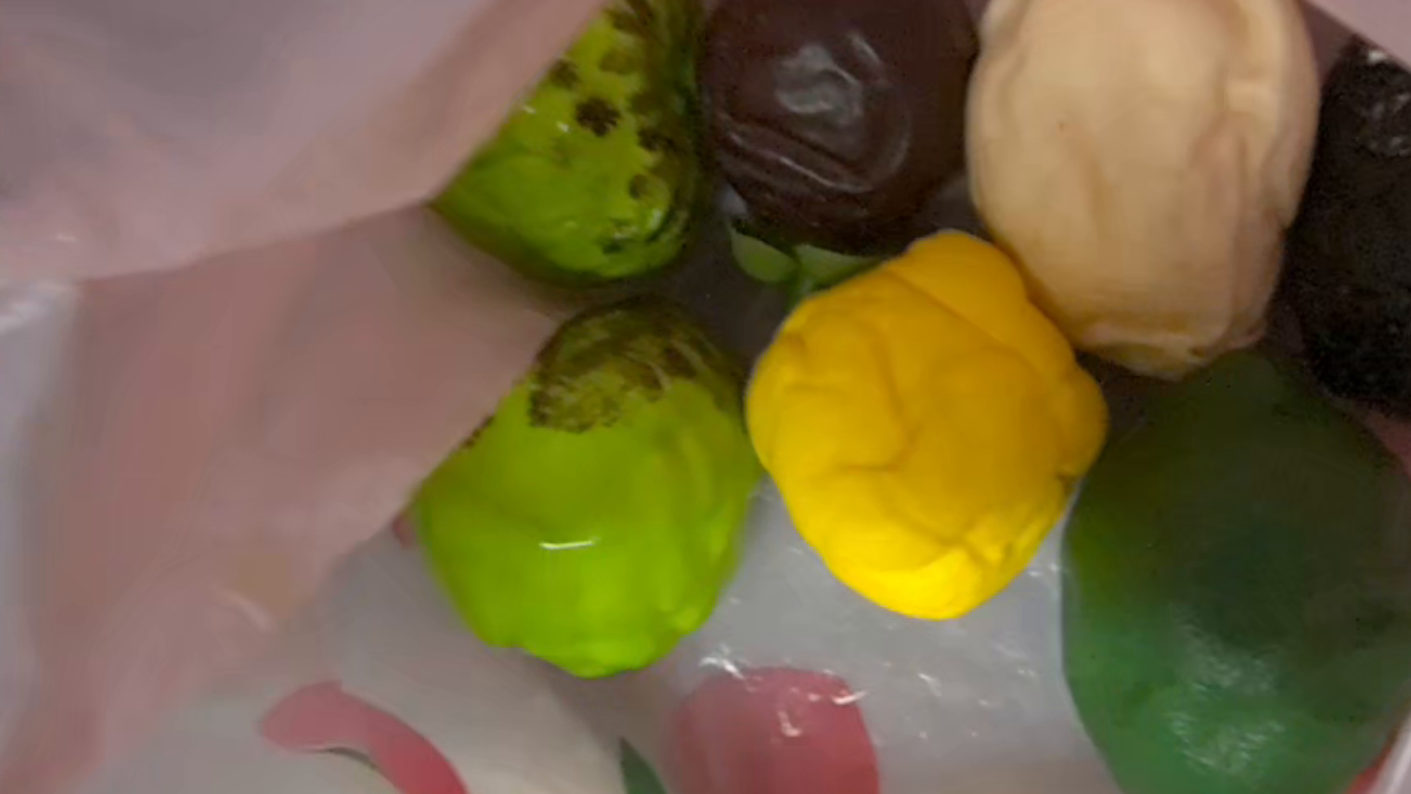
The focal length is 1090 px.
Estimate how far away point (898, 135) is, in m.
0.215
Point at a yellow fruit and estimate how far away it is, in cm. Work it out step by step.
Position in the image: (927, 412)
Edge pixels: (835, 288), (1021, 569)
Span in the image = √((1021 - 835)² + (569 - 288)²) = 337 px
True span ≈ 6.2 cm
Depth = focal length · true span / span in the image = 1090 · 6.2 / 337 = 20.1 cm
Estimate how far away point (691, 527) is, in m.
0.216
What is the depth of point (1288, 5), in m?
0.192
